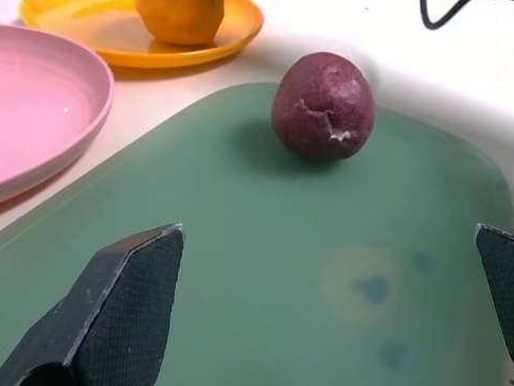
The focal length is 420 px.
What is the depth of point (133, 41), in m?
0.353
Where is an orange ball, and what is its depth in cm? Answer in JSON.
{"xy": [180, 10], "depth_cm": 31.9}
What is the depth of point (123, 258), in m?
0.073
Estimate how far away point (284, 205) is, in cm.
22.3
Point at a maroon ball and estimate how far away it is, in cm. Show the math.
Position in the image: (323, 105)
Endpoints: (308, 158), (342, 57)
Apparent span = sqrt((342 - 308)**2 + (158 - 57)**2) = 107 px
Real span ~ 5.9 cm
Distance from the camera = focal length * real span / apparent span = 420 * 5.9 / 107 = 23.2 cm
